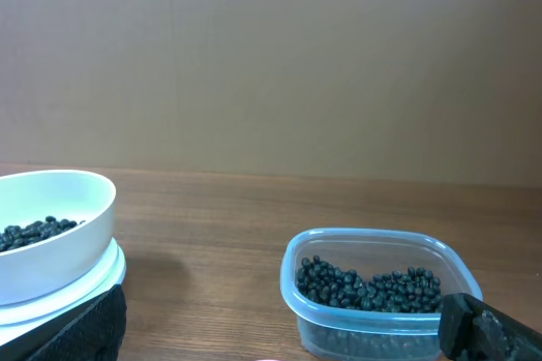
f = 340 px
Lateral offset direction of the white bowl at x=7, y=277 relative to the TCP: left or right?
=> left
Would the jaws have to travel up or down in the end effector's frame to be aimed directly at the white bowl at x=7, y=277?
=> down
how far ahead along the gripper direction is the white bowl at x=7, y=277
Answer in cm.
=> 12.8cm
